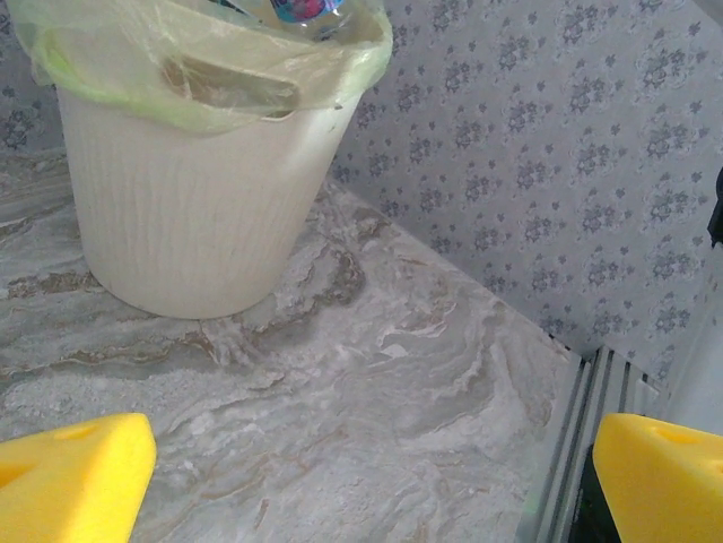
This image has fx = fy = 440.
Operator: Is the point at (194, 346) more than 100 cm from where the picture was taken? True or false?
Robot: False.
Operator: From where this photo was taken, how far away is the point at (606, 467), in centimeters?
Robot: 9 cm.
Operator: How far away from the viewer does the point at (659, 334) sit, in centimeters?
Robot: 66 cm.
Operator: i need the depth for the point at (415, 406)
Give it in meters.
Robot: 0.49 m.
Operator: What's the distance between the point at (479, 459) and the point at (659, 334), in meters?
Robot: 0.39 m.
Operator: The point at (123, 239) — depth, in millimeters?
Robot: 383 mm.
